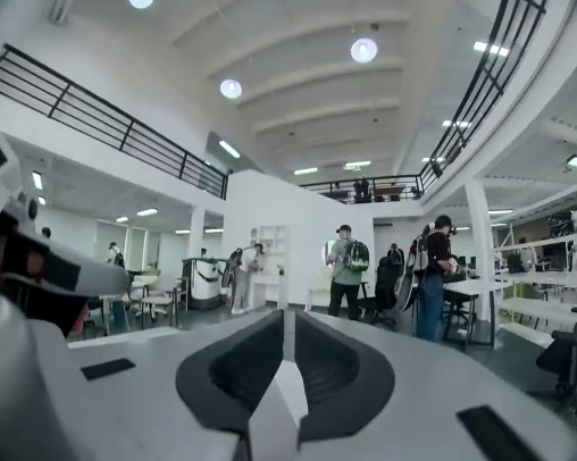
Could you estimate how far the spot at pixel (148, 144) is from the camera? 317 centimetres
Could you estimate how far the spot at pixel (298, 86) is from the camera? 471 centimetres
Could you estimate how far the spot at pixel (427, 143) is from the camera? 591 centimetres
Could you estimate how far the spot at pixel (322, 267) is from the camera? 394 centimetres
Could you estimate how far the spot at pixel (167, 100) is from the camera? 330 centimetres
Could you estimate how far the spot at pixel (418, 105) is from the camera? 361 centimetres
How far from the camera would you say the spot at pixel (301, 207) is? 438 centimetres
